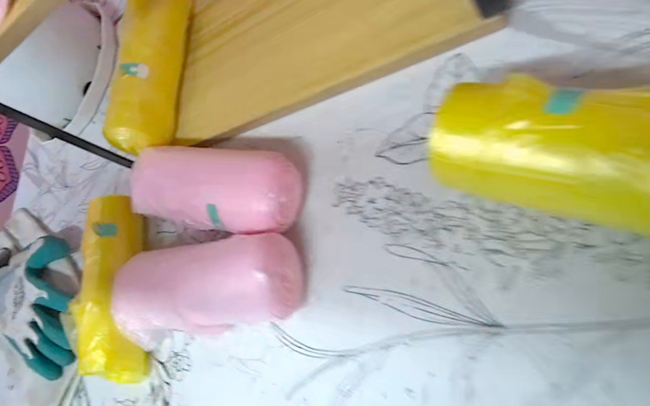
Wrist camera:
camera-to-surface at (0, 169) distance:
62 centimeters.
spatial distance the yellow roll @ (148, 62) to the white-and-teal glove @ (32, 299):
25 centimeters.
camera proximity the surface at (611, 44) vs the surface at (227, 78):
The surface at (611, 44).
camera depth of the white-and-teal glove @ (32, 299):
43 centimeters.
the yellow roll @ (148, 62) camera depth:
38 centimeters.
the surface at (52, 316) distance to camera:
42 centimeters.
